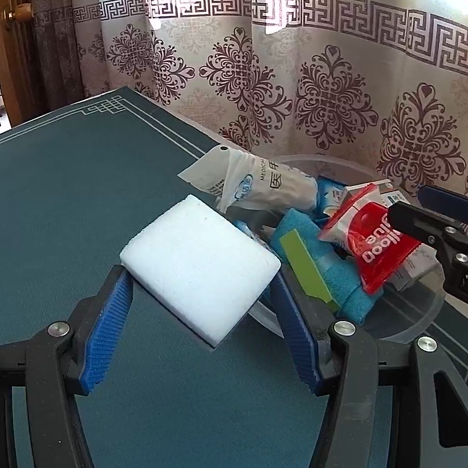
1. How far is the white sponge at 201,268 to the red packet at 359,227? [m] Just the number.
0.141
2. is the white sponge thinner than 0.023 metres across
no
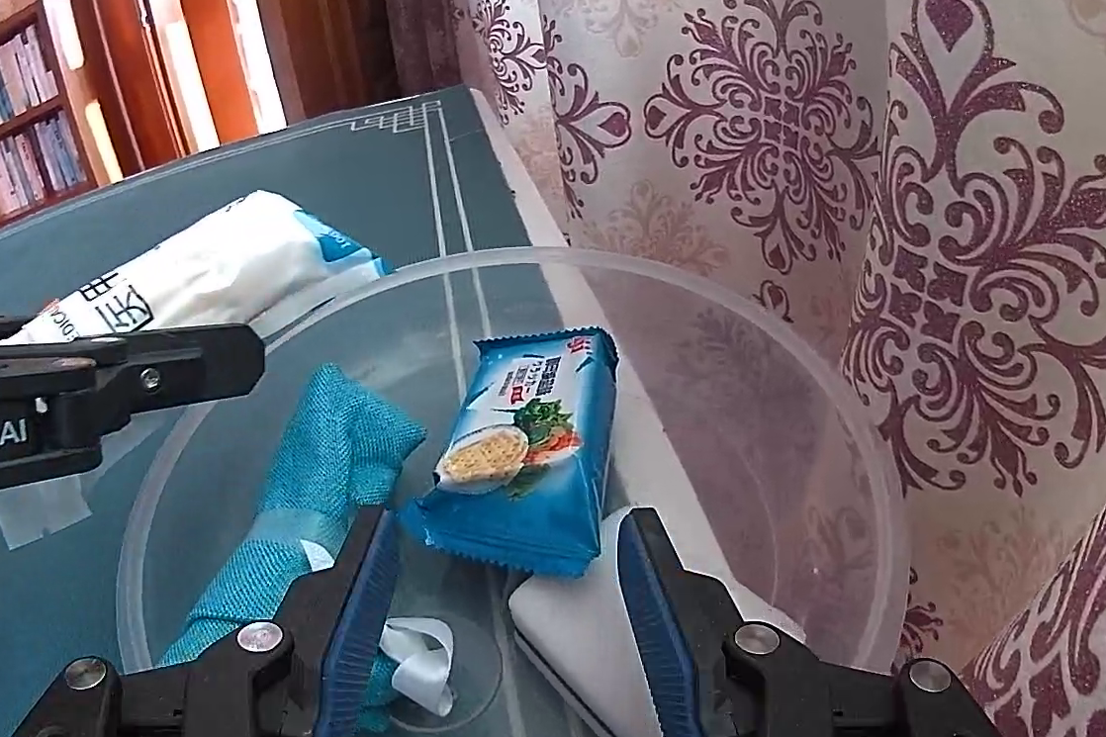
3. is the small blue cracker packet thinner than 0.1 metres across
yes
